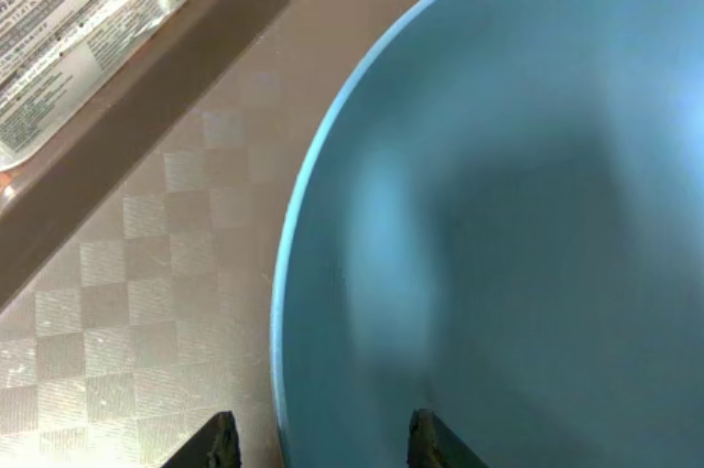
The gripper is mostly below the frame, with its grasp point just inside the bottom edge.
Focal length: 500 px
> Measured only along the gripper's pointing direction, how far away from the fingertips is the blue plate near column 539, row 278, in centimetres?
6.2
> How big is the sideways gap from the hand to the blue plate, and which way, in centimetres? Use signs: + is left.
-6.7
